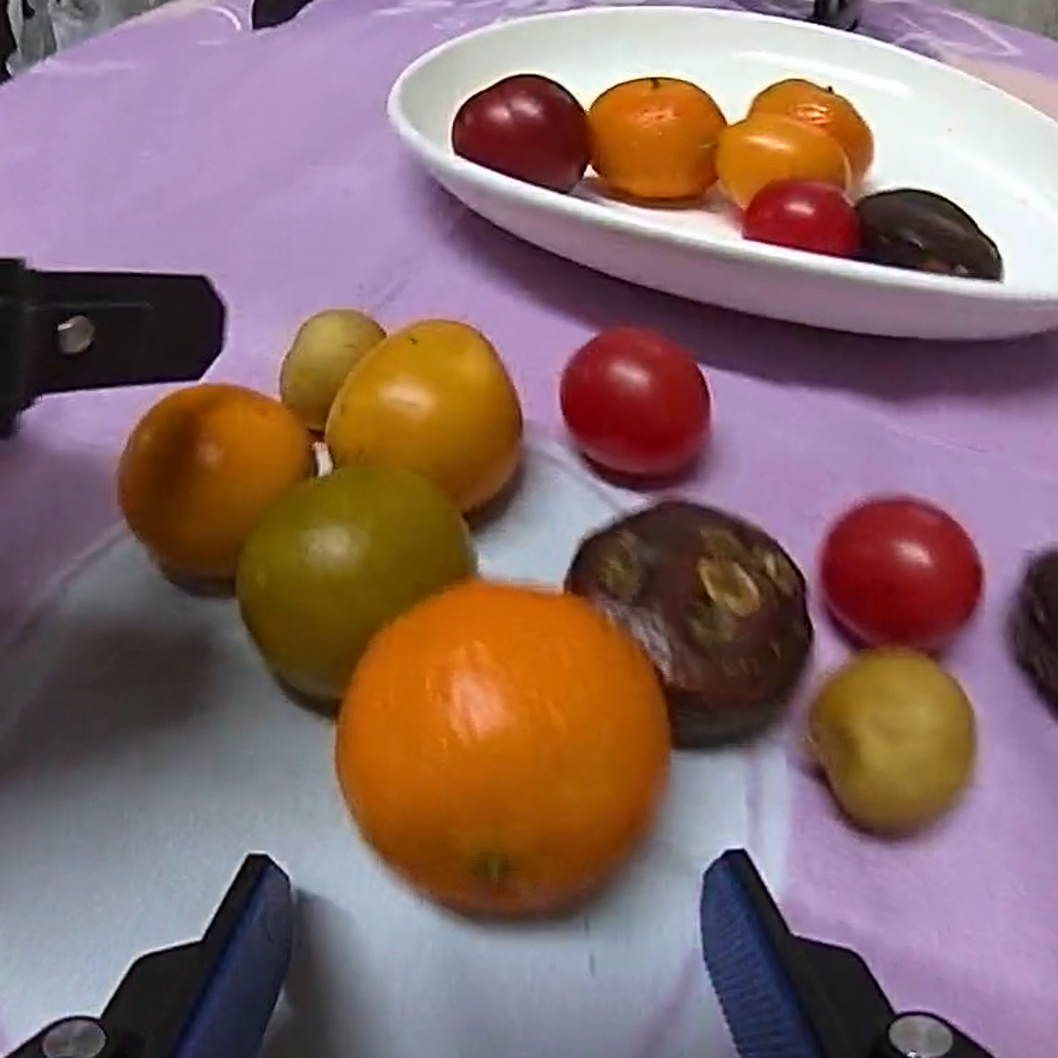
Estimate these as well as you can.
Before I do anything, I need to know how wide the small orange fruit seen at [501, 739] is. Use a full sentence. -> The estimated width of the small orange fruit seen at [501, 739] is 4.3 centimetres.
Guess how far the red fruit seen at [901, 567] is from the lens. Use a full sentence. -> The range from the camera to the red fruit seen at [901, 567] is 13.2 centimetres.
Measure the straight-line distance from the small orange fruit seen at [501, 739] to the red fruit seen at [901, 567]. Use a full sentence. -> The real-world distance between the small orange fruit seen at [501, 739] and the red fruit seen at [901, 567] is approximately 7.7 centimetres.
